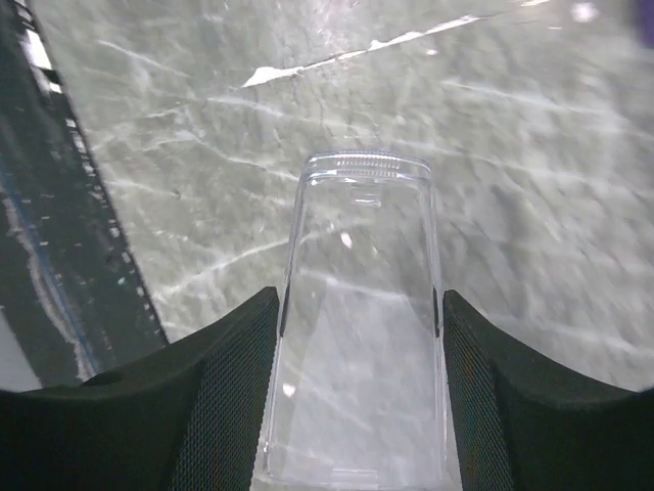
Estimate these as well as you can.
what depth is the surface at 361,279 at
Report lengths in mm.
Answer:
236 millimeters
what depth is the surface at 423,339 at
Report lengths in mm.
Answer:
239 millimeters
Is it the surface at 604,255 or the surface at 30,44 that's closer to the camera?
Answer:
the surface at 604,255
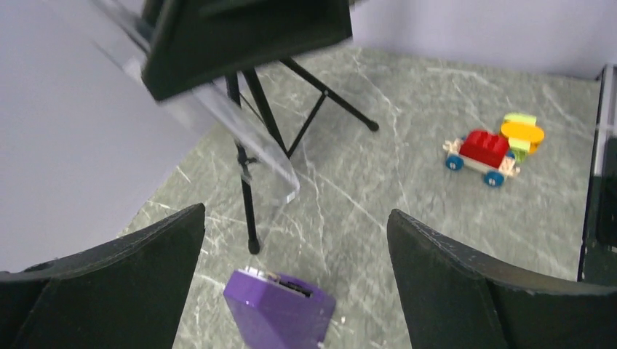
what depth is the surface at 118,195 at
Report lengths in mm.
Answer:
585 millimeters
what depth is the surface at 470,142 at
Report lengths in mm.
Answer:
490 millimeters
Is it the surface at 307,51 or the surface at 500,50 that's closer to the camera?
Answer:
the surface at 307,51
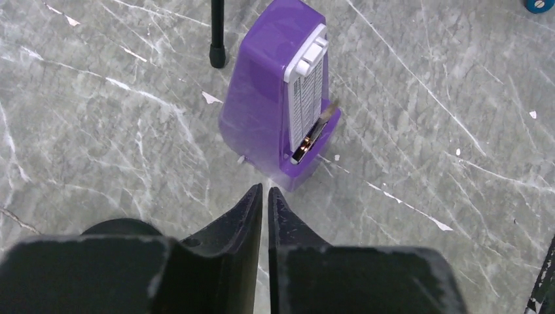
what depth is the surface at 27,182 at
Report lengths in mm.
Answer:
310 millimeters
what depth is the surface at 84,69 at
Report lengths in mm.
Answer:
332 millimeters
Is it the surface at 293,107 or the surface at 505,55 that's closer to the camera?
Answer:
the surface at 293,107
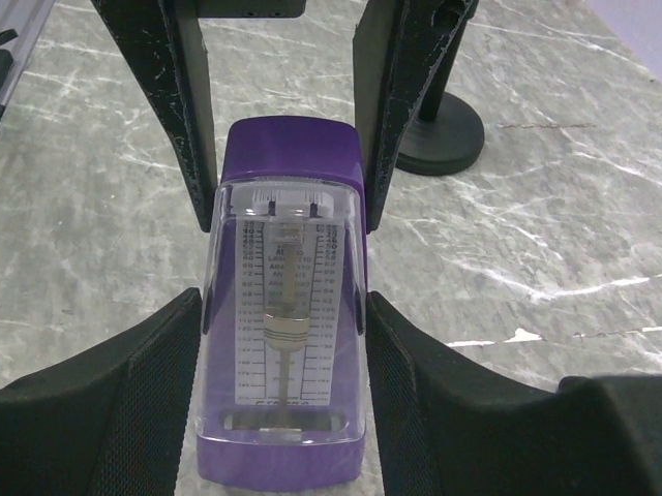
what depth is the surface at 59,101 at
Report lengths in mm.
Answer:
419 millimeters
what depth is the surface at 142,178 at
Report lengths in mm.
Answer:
372 millimeters
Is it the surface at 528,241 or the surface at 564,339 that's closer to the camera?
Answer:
the surface at 564,339
